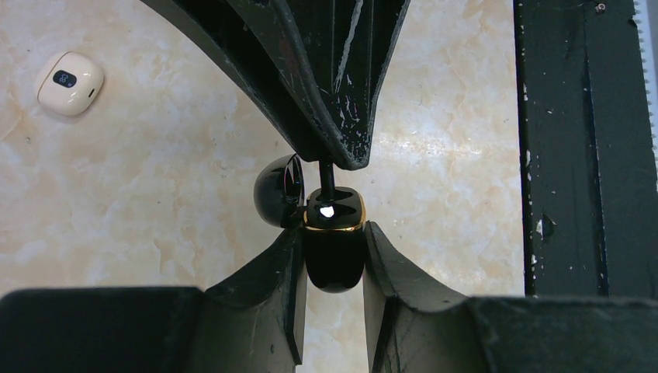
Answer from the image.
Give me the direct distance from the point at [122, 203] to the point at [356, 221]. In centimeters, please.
25.1
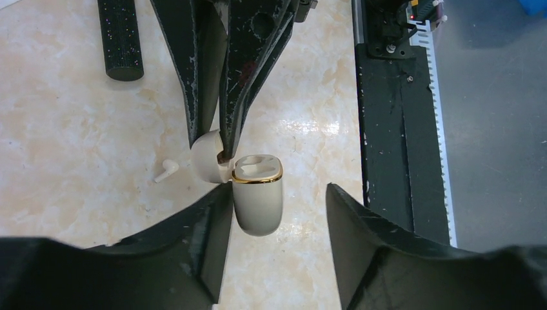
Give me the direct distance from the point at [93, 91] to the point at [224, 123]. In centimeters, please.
28.4
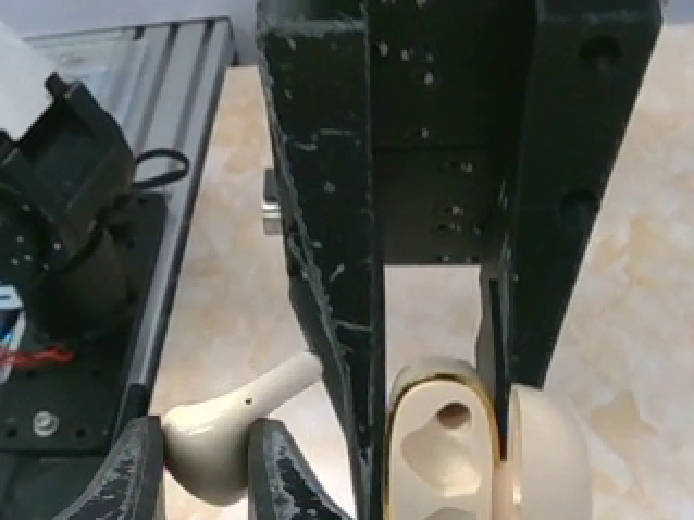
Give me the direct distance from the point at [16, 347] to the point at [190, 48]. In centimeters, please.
30.7
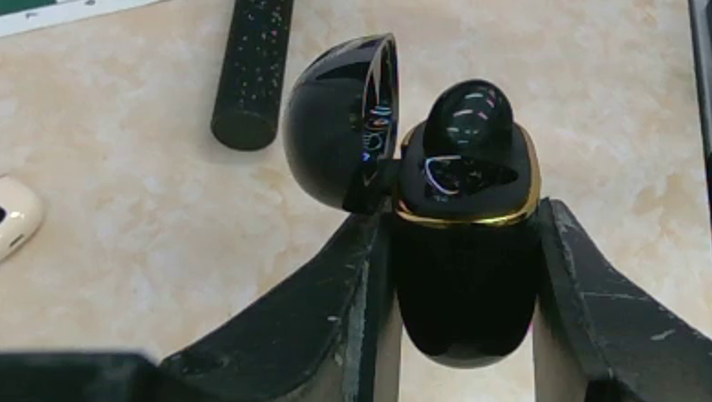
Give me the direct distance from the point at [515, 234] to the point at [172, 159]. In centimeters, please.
40.1
